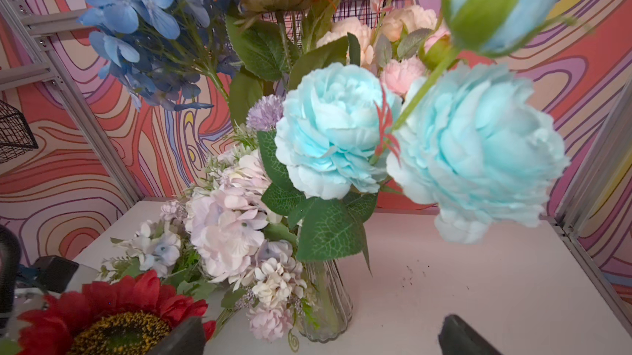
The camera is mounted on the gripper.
- Which border of the frame, left or right, lies nearest the red sunflower?
- Left.
- Suppose someone exchanges the positions of the red sunflower and the pink peony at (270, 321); where would the red sunflower sit relative to the pink peony in the photo, left or right?
- Right.
